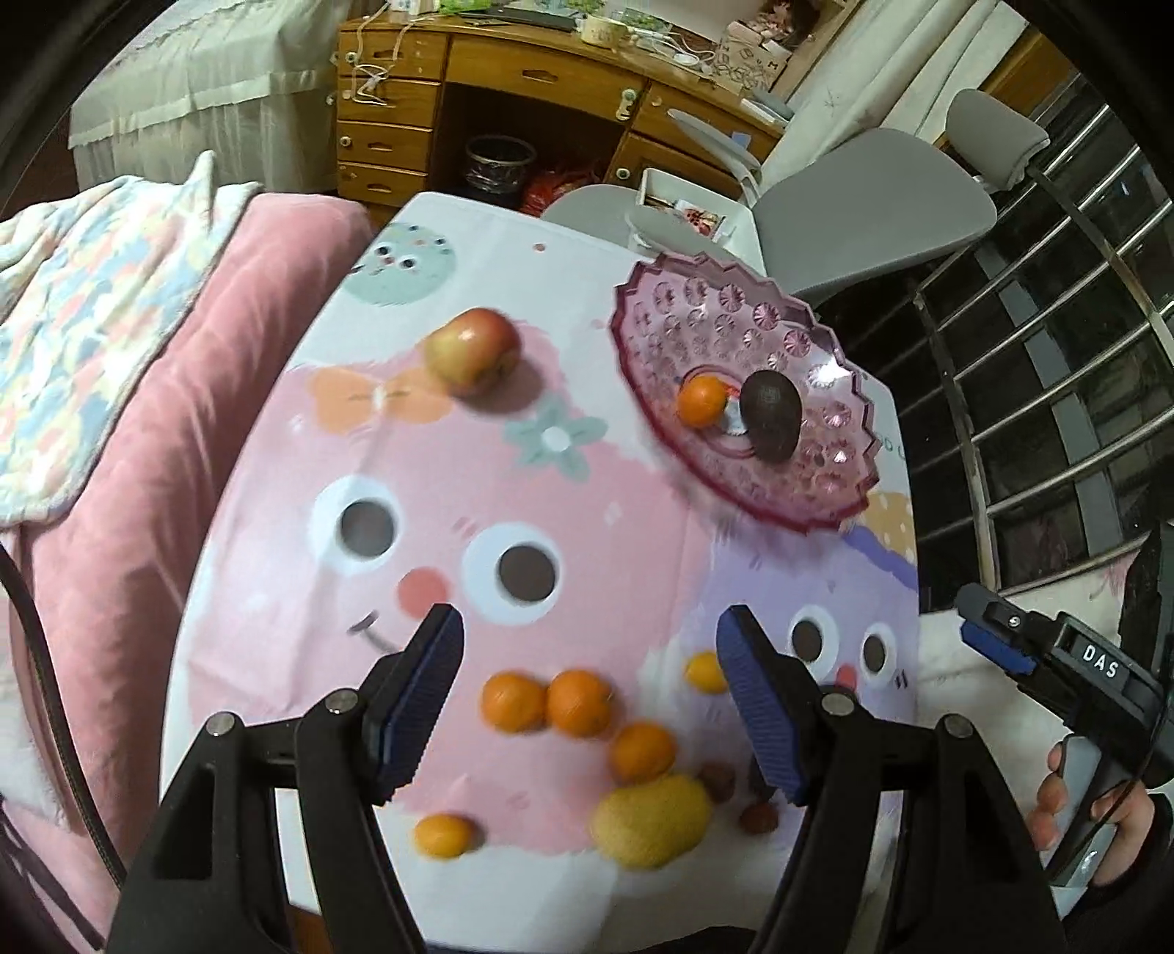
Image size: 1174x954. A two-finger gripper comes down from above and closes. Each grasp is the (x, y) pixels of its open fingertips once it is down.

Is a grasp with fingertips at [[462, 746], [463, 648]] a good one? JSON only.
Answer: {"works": false, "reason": "slips"}

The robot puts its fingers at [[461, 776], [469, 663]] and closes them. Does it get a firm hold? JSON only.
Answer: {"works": false, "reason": "slips"}

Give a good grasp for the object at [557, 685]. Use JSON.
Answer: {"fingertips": [[537, 659], [542, 745]]}

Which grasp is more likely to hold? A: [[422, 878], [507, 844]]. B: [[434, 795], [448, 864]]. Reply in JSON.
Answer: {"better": "B", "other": "slips"}

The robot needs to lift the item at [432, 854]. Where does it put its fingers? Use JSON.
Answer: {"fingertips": [[398, 826], [486, 834]]}

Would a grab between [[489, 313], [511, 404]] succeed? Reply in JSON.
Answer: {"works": true}

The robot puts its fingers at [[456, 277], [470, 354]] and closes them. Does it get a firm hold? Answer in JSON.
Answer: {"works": false, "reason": "finger_hits_object"}

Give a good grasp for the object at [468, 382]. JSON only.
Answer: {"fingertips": [[424, 337], [524, 372]]}

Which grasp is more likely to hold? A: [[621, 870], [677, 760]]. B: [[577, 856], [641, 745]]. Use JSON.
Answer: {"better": "A", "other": "slips"}

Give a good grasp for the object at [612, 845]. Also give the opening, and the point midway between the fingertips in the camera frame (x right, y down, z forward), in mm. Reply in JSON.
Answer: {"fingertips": [[617, 869], [678, 760]], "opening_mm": 85, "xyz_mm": [40, 200, 232]}

